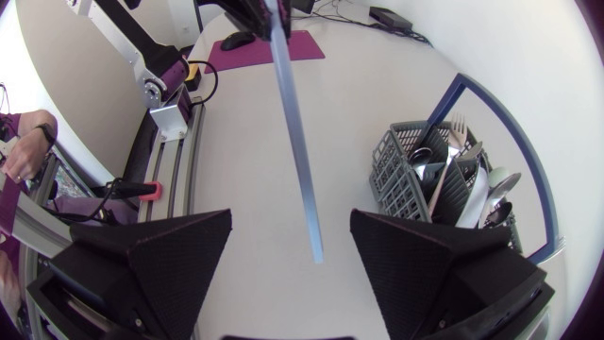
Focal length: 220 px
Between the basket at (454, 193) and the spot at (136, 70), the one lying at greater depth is the spot at (136, 70).
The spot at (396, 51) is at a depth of 24.8 inches.
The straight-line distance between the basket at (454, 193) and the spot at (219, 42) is 31.8 inches.
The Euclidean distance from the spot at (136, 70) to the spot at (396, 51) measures 30.0 inches.
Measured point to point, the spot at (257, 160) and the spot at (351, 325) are 11.5 inches apart.
